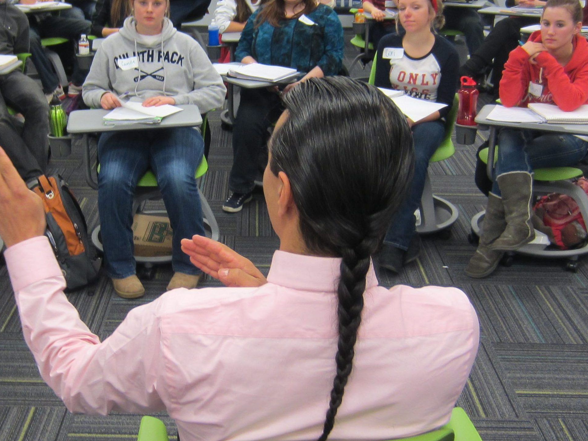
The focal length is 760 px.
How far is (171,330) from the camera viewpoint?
0.95 m

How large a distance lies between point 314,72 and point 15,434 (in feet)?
7.50

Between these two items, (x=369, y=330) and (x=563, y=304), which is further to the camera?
(x=563, y=304)

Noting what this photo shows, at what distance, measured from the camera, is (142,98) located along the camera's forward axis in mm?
3294

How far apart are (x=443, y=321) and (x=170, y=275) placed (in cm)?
234

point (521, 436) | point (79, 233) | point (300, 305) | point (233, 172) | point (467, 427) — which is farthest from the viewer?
point (233, 172)

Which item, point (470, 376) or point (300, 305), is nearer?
point (300, 305)

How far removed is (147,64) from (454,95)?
1.38 m

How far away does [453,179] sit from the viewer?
4444mm

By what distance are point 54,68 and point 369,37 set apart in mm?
2510

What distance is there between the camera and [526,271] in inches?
133

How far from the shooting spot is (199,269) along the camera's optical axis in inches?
121

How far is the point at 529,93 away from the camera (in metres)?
3.40

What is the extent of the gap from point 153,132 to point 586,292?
189 cm

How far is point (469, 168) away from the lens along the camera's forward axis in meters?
4.67

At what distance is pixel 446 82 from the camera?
3.46 metres

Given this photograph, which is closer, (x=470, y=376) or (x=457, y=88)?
(x=470, y=376)

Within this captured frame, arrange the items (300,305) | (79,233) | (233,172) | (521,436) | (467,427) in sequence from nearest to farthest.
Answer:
(300,305)
(467,427)
(521,436)
(79,233)
(233,172)

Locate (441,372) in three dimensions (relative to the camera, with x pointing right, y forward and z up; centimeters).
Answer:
(19, 102, -20)

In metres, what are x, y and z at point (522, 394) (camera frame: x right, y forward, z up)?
(0.72, 2.50, -0.56)

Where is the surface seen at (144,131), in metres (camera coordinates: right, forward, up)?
(-0.62, 3.15, 0.37)

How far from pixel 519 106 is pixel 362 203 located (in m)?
2.63

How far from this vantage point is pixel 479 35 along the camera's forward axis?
645 cm
